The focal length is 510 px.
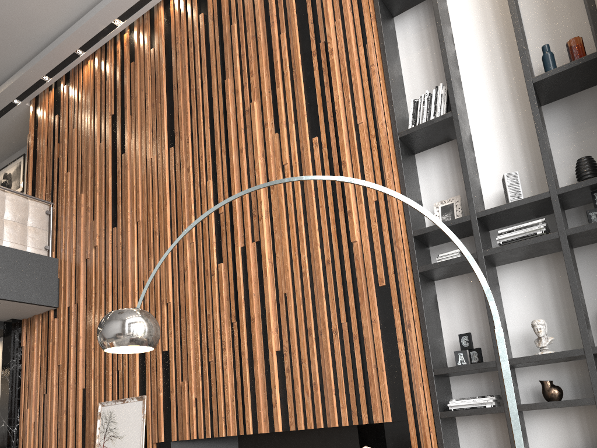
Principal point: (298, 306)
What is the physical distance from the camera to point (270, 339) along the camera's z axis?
4.13m

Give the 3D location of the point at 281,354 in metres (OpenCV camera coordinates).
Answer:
(-0.14, 0.38, 4.10)

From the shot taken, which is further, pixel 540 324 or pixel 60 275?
pixel 60 275

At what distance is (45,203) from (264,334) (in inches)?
151

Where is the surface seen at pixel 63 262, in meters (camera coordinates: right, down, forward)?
(-2.80, -0.53, 6.08)

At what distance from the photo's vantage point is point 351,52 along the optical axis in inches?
162

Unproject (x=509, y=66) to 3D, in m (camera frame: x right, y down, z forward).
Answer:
(1.61, -1.83, 3.89)

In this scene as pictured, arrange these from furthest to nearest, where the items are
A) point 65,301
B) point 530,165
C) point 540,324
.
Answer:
point 65,301, point 530,165, point 540,324

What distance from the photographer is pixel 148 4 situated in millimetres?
5692

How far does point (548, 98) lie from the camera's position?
3.63 metres

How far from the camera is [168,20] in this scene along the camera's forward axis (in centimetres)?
562

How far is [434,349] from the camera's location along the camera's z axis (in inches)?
143

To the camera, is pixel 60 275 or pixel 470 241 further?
pixel 60 275

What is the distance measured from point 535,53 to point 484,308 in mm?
1934

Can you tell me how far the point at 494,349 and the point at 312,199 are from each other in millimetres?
1810

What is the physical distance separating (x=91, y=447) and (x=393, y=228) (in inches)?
149

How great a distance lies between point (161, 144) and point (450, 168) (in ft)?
9.89

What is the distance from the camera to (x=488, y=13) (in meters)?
4.04

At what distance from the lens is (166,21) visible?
564 centimetres

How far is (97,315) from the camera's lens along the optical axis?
553 cm

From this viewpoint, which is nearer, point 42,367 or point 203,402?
point 203,402

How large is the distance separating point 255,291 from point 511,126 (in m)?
2.36

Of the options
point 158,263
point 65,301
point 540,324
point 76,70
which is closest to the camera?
point 158,263
